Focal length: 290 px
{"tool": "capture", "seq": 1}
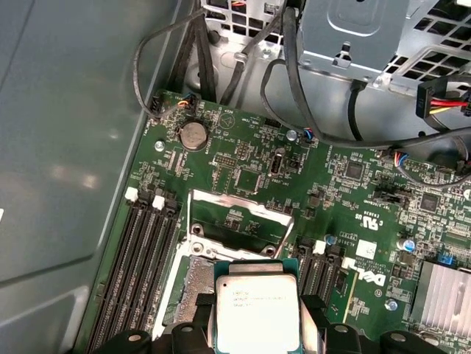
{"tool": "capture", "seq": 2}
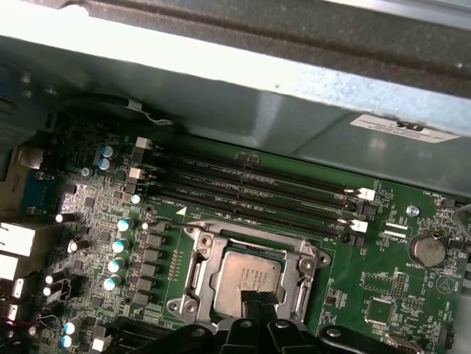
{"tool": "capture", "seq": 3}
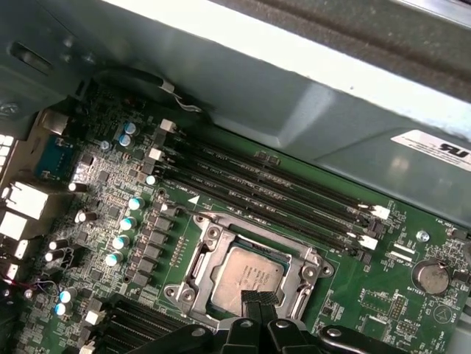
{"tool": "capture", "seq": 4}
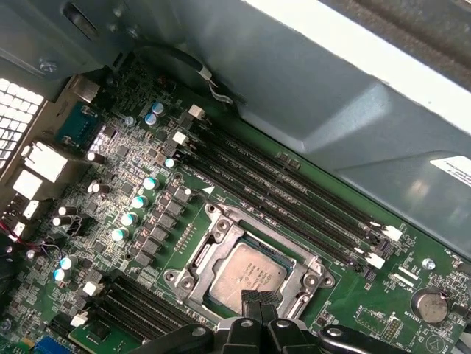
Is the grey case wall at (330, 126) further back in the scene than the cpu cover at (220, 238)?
No

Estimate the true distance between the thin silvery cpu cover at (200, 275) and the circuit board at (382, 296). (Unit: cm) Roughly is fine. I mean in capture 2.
13 centimetres

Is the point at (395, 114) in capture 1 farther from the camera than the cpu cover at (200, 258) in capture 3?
Yes

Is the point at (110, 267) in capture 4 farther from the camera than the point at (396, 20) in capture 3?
Yes

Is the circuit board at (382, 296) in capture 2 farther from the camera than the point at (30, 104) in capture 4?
Yes

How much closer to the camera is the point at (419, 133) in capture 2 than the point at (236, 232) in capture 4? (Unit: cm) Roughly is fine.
10 centimetres

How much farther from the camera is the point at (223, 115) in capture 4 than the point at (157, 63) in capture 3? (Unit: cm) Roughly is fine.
7 centimetres

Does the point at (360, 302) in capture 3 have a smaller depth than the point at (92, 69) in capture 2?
No

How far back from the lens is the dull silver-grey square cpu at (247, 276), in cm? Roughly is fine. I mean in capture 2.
19 centimetres

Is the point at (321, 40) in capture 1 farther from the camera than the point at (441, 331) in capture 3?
No

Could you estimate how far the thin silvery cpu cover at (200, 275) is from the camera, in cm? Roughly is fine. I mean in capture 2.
19 centimetres

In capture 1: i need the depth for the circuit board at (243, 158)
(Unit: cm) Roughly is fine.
22 centimetres

